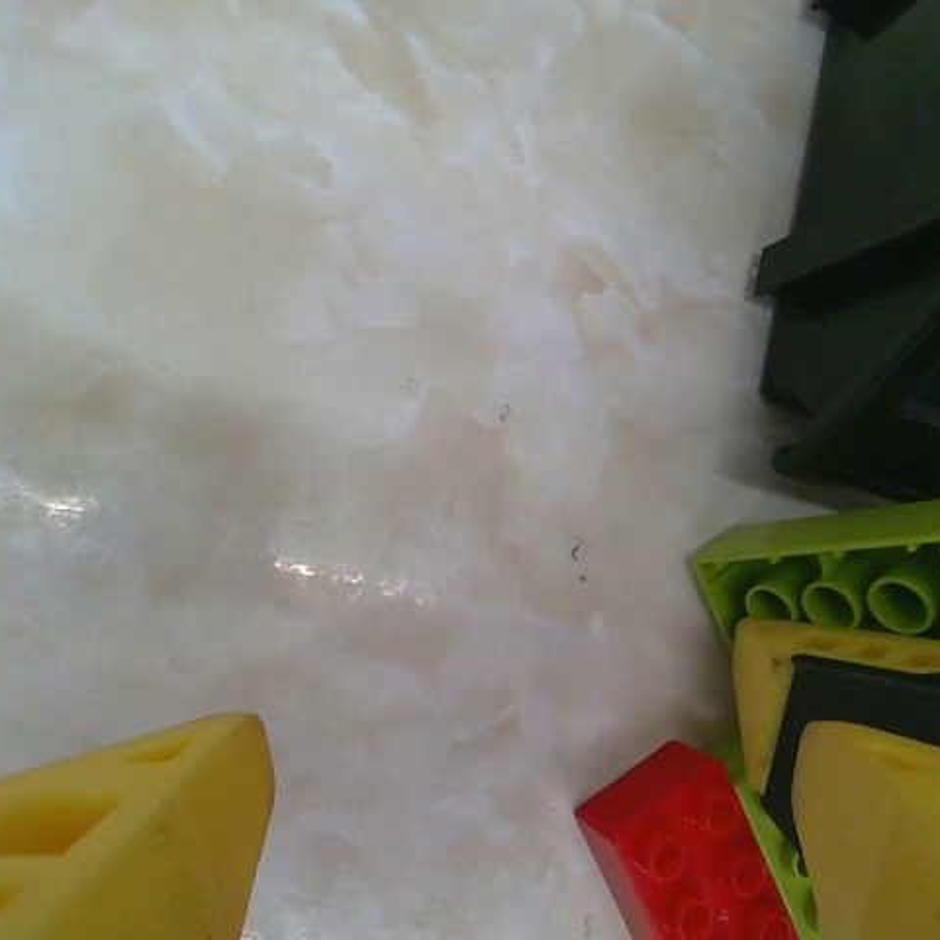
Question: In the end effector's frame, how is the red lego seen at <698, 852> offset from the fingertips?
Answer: 3.6 cm to the right; 7.6 cm down; 4.6 cm forward

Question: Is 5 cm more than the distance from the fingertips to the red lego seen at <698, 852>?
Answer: nope

